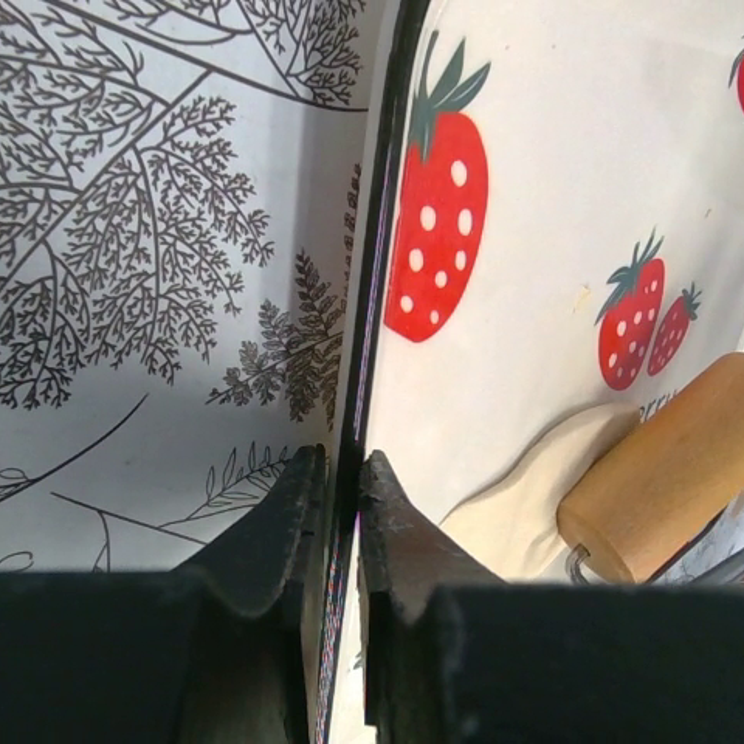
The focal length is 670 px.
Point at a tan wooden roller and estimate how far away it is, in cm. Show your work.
Location: (699, 450)
Opposite edges: (646, 422), (721, 507)
Size in the image = √((721 − 646)² + (507 − 422)²) = 113 px
Physical size ≈ 3.9 cm
Distance = focal length × physical size ÷ size in the image = 670 × 3.9 ÷ 113 = 23.1 cm
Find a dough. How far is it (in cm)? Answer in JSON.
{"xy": [498, 523], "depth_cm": 22.3}
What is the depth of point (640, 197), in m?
0.218
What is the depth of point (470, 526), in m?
0.212
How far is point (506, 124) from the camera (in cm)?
15.7
